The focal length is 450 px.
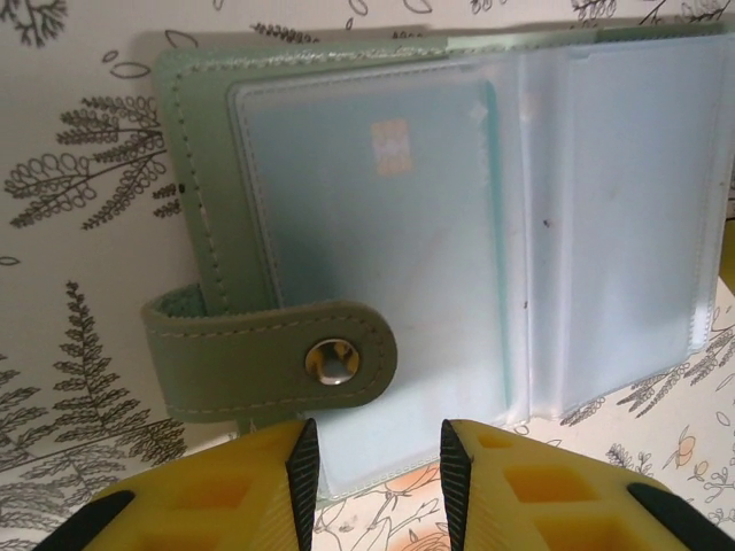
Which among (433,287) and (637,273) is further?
(637,273)

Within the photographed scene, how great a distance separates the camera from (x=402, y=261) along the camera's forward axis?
0.10 metres

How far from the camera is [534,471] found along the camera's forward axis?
0.229ft

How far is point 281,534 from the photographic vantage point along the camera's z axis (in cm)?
6.4

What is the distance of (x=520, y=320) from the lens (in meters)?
0.12

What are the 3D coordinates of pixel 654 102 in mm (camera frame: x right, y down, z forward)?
(74, -45, 116)

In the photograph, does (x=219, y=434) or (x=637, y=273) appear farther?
(x=637, y=273)

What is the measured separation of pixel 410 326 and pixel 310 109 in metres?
0.05

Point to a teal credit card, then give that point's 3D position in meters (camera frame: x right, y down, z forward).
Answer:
(378, 218), at (0.001, -0.012, 0.095)

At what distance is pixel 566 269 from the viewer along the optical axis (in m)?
0.12

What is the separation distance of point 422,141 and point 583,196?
0.05 meters

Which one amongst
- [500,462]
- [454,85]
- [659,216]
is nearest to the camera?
[500,462]

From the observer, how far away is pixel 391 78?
0.09 m

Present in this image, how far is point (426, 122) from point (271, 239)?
41 mm

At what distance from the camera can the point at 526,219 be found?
0.359ft

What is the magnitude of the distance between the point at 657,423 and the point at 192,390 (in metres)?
0.17

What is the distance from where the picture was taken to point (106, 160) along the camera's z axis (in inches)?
3.11

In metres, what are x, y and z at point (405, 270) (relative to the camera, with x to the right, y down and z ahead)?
(0.008, -0.001, 0.101)

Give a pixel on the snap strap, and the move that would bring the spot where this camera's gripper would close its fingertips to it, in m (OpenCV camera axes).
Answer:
[270, 357], offset (-0.019, -0.020, -0.017)
